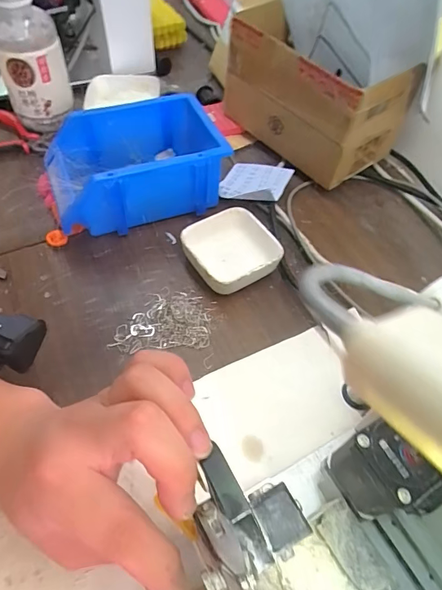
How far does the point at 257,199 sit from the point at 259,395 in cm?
23.4

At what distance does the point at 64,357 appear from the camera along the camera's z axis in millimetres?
364

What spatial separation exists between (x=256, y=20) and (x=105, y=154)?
10.17 inches

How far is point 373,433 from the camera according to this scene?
0.734ft

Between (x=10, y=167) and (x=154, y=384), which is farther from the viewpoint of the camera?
(x=10, y=167)

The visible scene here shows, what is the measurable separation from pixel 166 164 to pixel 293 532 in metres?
0.328

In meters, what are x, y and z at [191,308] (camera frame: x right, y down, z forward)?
(-0.027, 0.013, 0.386)

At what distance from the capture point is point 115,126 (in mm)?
453

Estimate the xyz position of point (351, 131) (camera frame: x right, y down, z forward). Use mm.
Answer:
(136, -171, 429)

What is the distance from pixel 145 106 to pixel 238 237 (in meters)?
0.184

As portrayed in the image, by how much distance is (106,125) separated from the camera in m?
0.452

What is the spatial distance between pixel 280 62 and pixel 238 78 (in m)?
0.077

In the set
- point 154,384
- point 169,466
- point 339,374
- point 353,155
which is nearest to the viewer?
point 169,466

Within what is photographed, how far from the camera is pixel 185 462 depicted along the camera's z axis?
0.561ft

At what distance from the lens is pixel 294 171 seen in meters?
0.499

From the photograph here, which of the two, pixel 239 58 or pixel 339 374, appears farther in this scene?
pixel 239 58

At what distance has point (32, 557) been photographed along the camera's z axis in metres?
0.275

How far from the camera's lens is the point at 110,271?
0.422m

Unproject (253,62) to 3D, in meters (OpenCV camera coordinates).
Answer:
(0.039, -0.274, 0.484)

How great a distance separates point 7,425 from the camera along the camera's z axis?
0.238m

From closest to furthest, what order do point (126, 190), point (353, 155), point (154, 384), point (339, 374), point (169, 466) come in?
1. point (169, 466)
2. point (154, 384)
3. point (339, 374)
4. point (126, 190)
5. point (353, 155)

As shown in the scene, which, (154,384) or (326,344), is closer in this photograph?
(154,384)

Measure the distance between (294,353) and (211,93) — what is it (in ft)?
1.396
